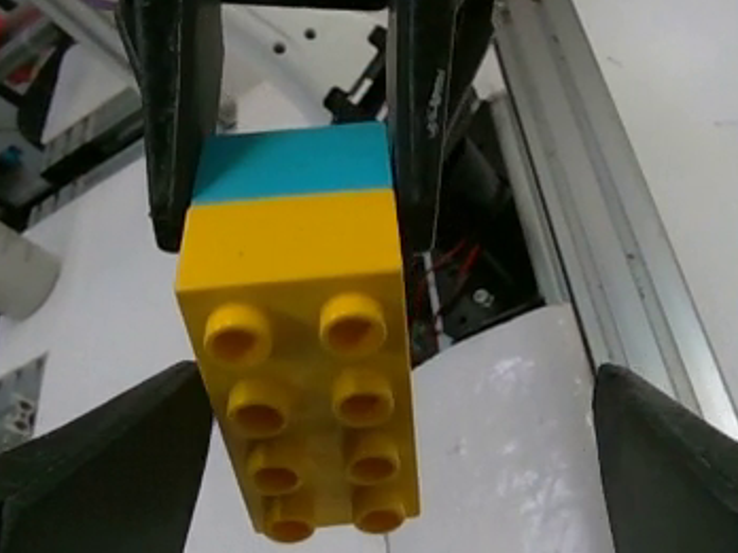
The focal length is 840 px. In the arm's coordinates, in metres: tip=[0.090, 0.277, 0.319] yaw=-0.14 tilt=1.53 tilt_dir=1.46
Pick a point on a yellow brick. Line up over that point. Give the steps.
Yellow brick: pixel (304, 357)
Where the gripper would land: (399, 382)
Error right in the image ≈ 0.004 m
Error up in the image ≈ -0.012 m (measured parallel to the ground, though from here the point appears above the landing spot)
Image right, in the arm's axes = (cos(yaw), sin(yaw)) = (cos(-0.14), sin(-0.14)) = (0.990, -0.140)
Image up, in the arm's axes = (-sin(yaw), cos(yaw)) = (0.140, 0.990)
Move = error right * image right + error up * image up = 0.004 * (0.990, -0.140) + (-0.012) * (0.140, 0.990) = (0.002, -0.012) m
Goal = tip + move = (0.090, 0.277) + (0.002, -0.012) = (0.092, 0.265) m
Length of the move = sqrt(0.002^2 + (-0.012)^2) = 0.012 m
Lined up already (within 0.02 m)? 0.012 < 0.02, so yes
